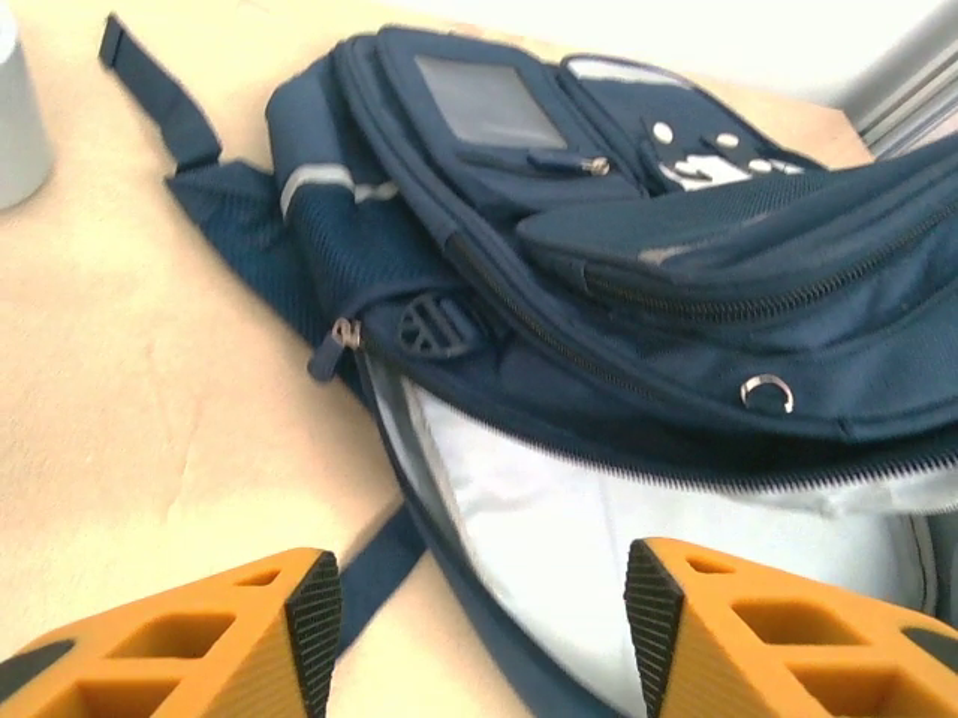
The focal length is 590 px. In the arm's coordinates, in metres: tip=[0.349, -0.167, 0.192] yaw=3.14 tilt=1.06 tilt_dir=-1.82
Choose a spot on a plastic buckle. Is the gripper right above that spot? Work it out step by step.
Plastic buckle: at (437, 329)
Spot straight below the gripper: (304, 652)
Gap right in the picture ≈ 0.024 m
Gap up in the picture ≈ 0.113 m
Picture right, in the arm's axes = (cos(yaw), sin(yaw)) = (cos(3.14), sin(3.14)) = (-1.000, 0.002)
Picture up, in the arm's axes = (-sin(yaw), cos(yaw)) = (-0.002, -1.000)
Move = gap right × picture right + gap up × picture up = 0.024 × (-1.000, 0.002) + 0.113 × (-0.002, -1.000) = (-0.024, -0.113) m
New position = tip + move = (0.349, -0.167) + (-0.024, -0.113) = (0.325, -0.280) m
Length of the move = √((-0.024)² + (-0.113)²) = 0.116 m
Lined up (within 0.02 m)? 0.116 ≥ 0.02, so no
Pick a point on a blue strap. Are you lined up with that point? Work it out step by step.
Blue strap: at (190, 141)
Spot straight below the gripper: (304, 652)
Gap right in the picture ≈ -0.098 m
Gap up in the picture ≈ 0.232 m
Picture right, in the arm's axes = (cos(yaw), sin(yaw)) = (cos(3.14), sin(3.14)) = (-1.000, 0.002)
Picture up, in the arm's axes = (-sin(yaw), cos(yaw)) = (-0.002, -1.000)
Move = gap right × picture right + gap up × picture up = -0.098 × (-1.000, 0.002) + 0.232 × (-0.002, -1.000) = (0.098, -0.232) m
New position = tip + move = (0.349, -0.167) + (0.098, -0.232) = (0.447, -0.399) m
Length of the move = √(0.098² + (-0.232)²) = 0.252 m
Lined up (within 0.02 m)? 0.252 ≥ 0.02, so no
